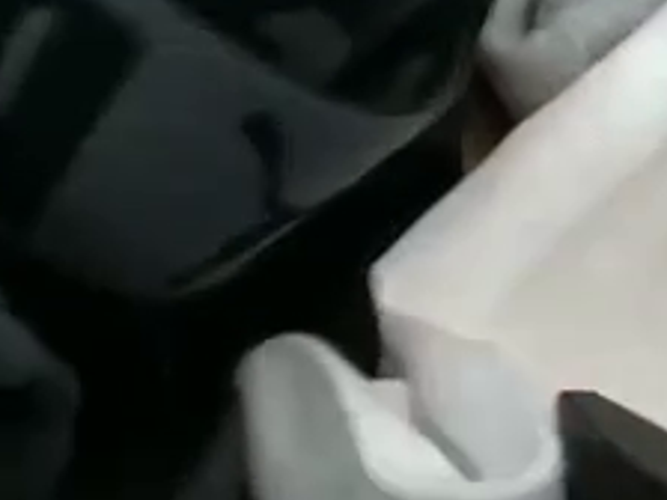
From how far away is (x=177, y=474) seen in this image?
7.9 cm

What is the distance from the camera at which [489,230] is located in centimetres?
12.7

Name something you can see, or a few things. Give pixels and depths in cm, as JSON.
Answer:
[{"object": "white garment", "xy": [611, 311], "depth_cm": 14.2}]

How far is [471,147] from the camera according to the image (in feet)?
0.566

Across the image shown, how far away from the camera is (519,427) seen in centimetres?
10.6

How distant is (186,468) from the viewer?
81 mm

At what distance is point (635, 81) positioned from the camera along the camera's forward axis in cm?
14.7

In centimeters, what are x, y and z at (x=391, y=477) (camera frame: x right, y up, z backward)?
(0.6, -2.3, -9.8)

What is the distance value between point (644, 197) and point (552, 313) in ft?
0.086

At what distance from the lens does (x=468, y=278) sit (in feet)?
0.406

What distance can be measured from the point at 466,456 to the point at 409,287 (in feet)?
0.083

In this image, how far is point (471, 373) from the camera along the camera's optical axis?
110 mm

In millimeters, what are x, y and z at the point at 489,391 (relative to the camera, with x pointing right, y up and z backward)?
(18, -16, -108)
